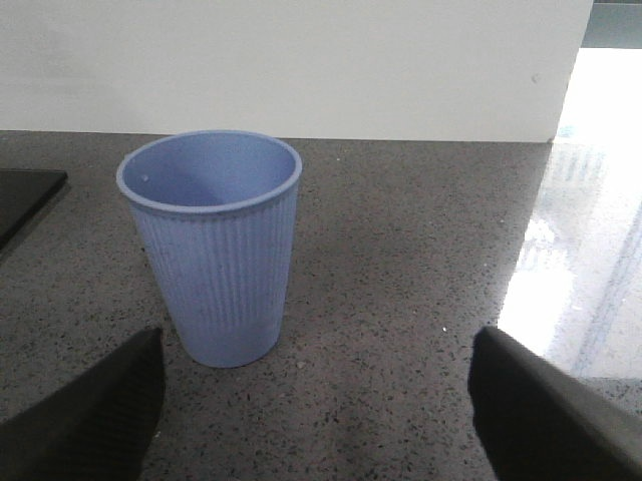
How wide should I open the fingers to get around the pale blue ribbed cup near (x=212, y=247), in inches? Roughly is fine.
Around 3 in, I'd say.
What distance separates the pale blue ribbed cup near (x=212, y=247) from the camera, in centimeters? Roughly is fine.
Approximately 21 cm.
